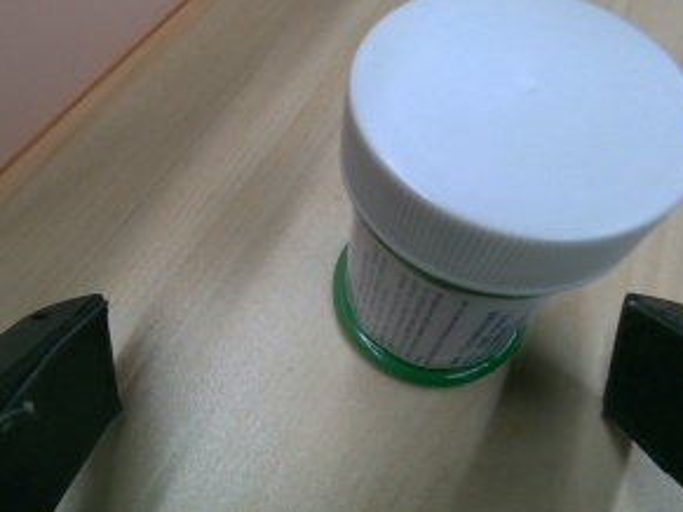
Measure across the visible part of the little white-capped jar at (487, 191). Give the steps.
Actual size: about 3.5 cm
Edge pixels: (346, 184), (679, 201)
Size in pixels = sqrt((679 - 346)^2 + (201 - 184)^2) = 333 px
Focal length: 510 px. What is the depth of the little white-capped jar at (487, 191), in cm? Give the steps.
Distance from the camera = focal length * actual size / size in pixels = 510 * 3.5 / 333 = 5.4 cm
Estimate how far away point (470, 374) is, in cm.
9.8
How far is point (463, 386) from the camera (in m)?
0.100
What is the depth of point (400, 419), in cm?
9.7
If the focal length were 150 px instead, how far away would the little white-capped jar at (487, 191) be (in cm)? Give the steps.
Distance from the camera = focal length * actual size / size in pixels = 150 * 3.5 / 333 = 1.6 cm
